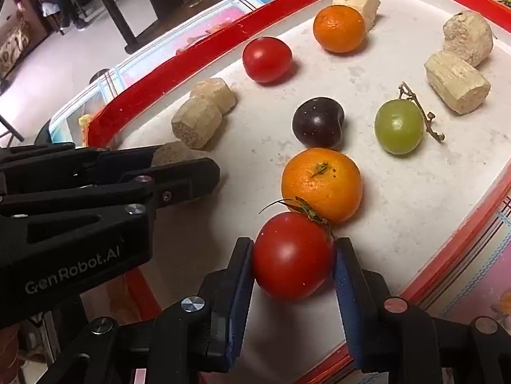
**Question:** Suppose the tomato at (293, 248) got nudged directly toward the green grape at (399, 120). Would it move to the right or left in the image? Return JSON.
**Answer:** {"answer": "right"}

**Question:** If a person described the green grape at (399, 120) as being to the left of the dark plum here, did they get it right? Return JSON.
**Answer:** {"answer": "no"}

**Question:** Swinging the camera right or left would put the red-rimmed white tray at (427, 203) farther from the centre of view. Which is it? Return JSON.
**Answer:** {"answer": "left"}

